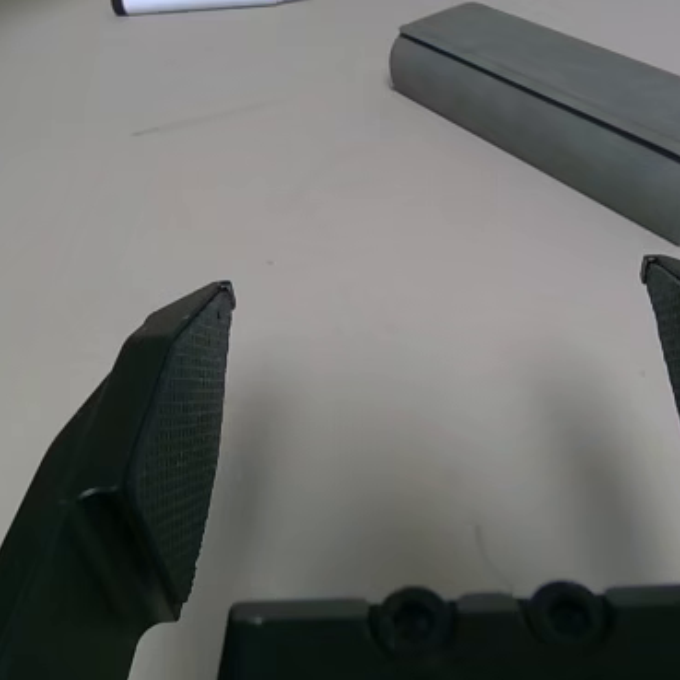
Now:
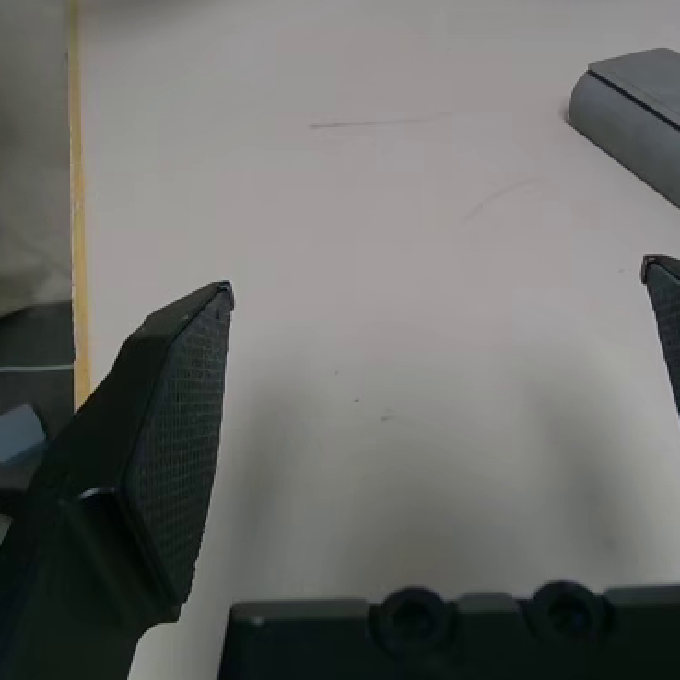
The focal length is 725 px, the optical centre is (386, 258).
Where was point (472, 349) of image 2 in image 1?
[308, 317]
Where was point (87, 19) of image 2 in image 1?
out of view
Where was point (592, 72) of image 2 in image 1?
[404, 35]
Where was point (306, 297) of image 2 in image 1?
[136, 299]
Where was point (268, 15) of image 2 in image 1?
[84, 33]
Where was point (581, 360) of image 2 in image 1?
[416, 307]
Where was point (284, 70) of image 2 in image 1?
[104, 84]
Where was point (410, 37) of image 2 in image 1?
[231, 33]
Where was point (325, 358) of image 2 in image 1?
hidden
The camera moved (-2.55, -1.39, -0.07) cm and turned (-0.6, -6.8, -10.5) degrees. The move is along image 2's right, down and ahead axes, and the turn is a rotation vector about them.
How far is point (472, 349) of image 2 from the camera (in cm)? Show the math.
In image 1: (308, 317)
Lens distortion: small
With the camera's turn undone = (308, 317) rotated by (0.6, 6.8, 10.5) degrees = (385, 302)
Parallax in x = 385 - 472 = -87 px
Pixels from centre = 385 - 386 = -1 px
Depth = (focal length * move right - pixels from centre * move ahead) / parallax = (725 * (-2.55) - (-1) * (-0.07)) / (-87) = (-1848.75 - 0.07) / (-87) = -1848.82 / (-87) = 21.3 cm
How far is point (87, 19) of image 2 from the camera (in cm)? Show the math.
In image 1: out of view, so can't triangulate
Depth: about 40.5 cm
